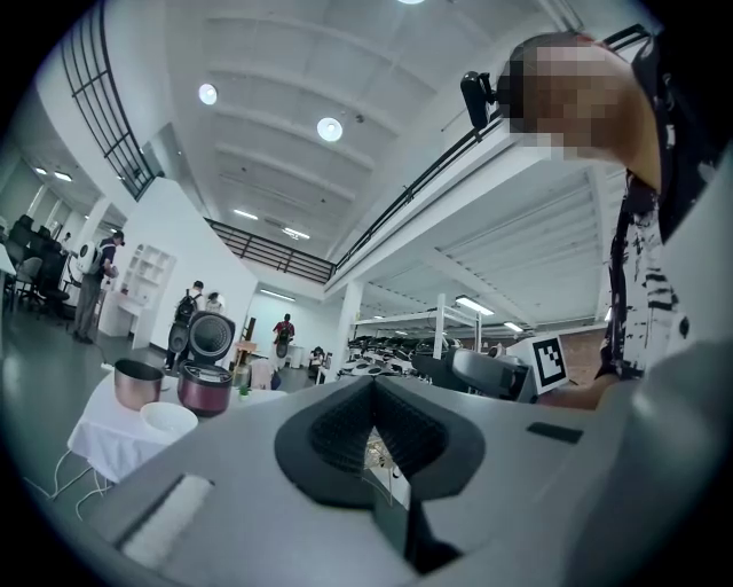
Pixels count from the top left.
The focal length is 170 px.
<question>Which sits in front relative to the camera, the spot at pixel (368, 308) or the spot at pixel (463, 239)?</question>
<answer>the spot at pixel (463, 239)</answer>
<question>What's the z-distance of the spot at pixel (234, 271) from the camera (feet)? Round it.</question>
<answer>approximately 10 ft</answer>
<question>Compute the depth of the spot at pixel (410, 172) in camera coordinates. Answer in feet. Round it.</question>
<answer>approximately 13 ft</answer>
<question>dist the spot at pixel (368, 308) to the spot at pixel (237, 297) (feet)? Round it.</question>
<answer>approximately 13 ft</answer>
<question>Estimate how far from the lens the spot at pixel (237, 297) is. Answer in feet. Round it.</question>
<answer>approximately 10 ft</answer>
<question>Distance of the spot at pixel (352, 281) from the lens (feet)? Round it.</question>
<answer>approximately 11 ft</answer>
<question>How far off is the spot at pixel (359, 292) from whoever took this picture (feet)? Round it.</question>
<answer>approximately 11 ft</answer>
